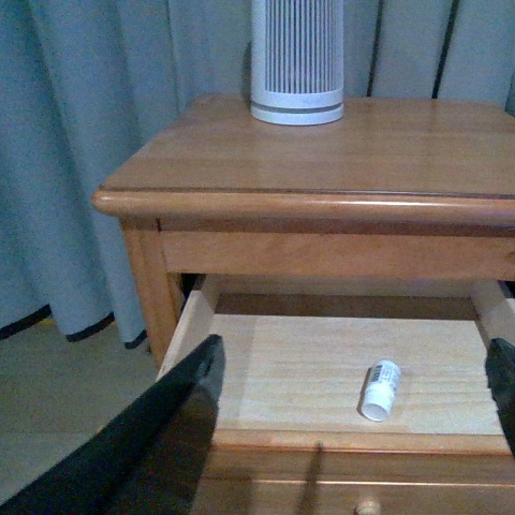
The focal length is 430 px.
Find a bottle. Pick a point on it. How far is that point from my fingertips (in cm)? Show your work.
Where the fingertips would meet: pixel (353, 353), depth: about 10.2 cm
Bottle: pixel (380, 388), depth: about 41.8 cm
Ahead = object depth - fingertip depth = 41.8 - 10.2 = 31.6 cm
Right of the fingertips: about 5.4 cm
Down from the fingertips: about 10.1 cm
Distance = sqrt(ahead^2 + right^2 + down^2) = sqrt(31.6^2 + 5.4^2 + 10.1^2) = 33.6 cm
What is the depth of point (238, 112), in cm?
61.5
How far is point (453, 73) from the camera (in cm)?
68.2
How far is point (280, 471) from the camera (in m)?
0.300
